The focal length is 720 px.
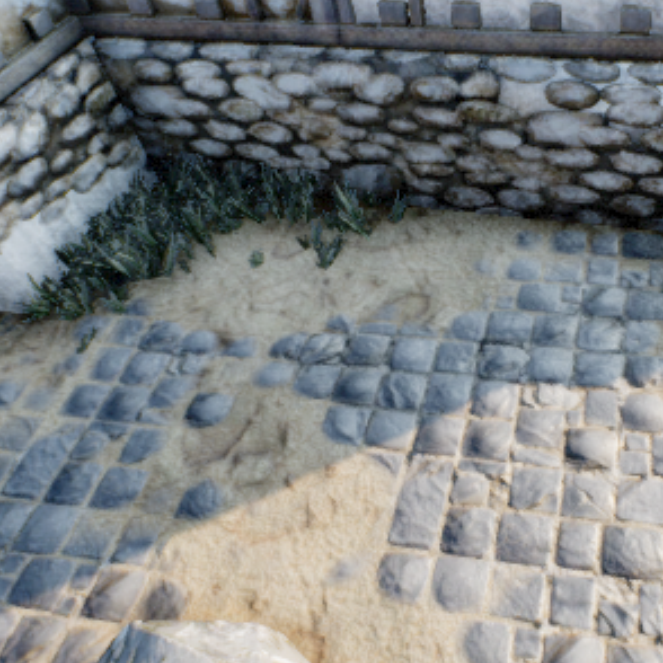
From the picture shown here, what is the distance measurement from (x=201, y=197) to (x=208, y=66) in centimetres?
88

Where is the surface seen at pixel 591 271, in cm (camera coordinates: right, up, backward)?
(155, 35, -405)

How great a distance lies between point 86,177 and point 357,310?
206 centimetres

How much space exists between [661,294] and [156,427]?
2.84 meters

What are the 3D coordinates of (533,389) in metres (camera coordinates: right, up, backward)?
(1.05, -0.30, -3.58)

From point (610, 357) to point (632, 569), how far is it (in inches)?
46.4

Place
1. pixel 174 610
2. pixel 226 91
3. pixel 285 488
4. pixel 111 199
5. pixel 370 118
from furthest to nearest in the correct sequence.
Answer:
pixel 111 199, pixel 226 91, pixel 370 118, pixel 285 488, pixel 174 610

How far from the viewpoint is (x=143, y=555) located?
3.51m

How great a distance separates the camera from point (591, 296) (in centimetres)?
391

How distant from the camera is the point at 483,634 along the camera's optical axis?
9.26 feet

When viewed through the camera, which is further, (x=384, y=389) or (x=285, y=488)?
(x=384, y=389)

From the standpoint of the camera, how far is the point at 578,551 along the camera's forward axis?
294 centimetres

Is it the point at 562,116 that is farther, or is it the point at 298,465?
the point at 562,116

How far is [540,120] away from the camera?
3971mm

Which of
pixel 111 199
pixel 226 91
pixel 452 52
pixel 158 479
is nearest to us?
pixel 158 479

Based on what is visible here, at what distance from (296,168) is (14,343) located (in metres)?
2.02

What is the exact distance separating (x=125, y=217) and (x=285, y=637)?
10.5ft

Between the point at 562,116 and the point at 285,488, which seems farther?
the point at 562,116

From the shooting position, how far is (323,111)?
4578mm

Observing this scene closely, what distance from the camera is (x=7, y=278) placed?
4.72 metres

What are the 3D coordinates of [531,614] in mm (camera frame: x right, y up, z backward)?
(825, -1160, -2823)

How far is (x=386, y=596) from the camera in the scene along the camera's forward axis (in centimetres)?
305

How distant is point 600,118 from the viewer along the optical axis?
12.5 ft
